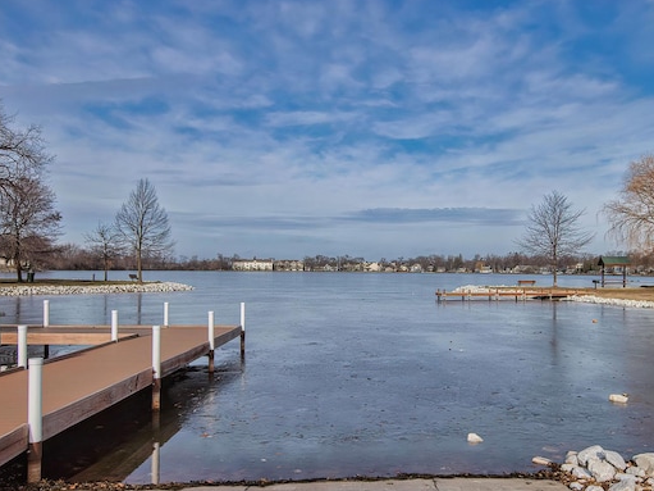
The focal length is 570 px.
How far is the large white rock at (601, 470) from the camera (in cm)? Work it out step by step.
Edge pixels: (587, 469), (615, 469)
True size ≈ 29.0 cm
Size in pixels = 615 - 587 = 28 px
Depth = focal length × true size / size in pixels = 570 × 29.0 / 28 = 590.4 cm
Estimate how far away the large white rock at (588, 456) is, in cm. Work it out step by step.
Edge pixels: (577, 461), (603, 448)
True size ≈ 31.9 cm
Size in pixels = √((603 - 577)² + (461 - 448)²) = 29 px
Depth = focal length × true size / size in pixels = 570 × 31.9 / 29 = 627.0 cm
